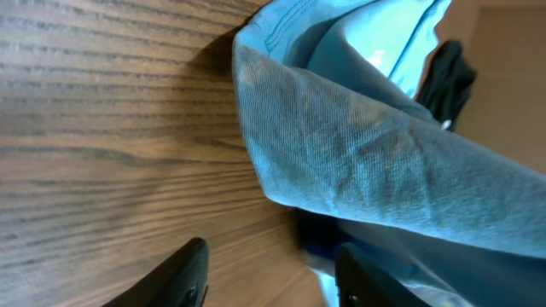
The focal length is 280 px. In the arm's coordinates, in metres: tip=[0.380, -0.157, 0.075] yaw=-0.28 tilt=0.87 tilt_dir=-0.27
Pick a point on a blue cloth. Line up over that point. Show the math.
Blue cloth: pixel (359, 161)
Spot straight below the gripper: (147, 170)
Offset right in the image ≈ 0.036 m
Offset up in the image ≈ 0.025 m
Image right, in the arm's axes = (cos(yaw), sin(yaw)) = (cos(-0.28), sin(-0.28)) = (0.961, -0.276)
Image up, in the arm's axes = (-sin(yaw), cos(yaw)) = (0.276, 0.961)
Move = offset right · image right + offset up · image up = 0.036 · (0.961, -0.276) + 0.025 · (0.276, 0.961) = (0.041, 0.014) m
Target = tip + move = (0.380, -0.157) + (0.041, 0.014) = (0.421, -0.143) m
Length of the move = √(0.041² + 0.014²) = 0.043 m
Lined up before moving (within 0.02 m)? 0.043 ≥ 0.02, so no
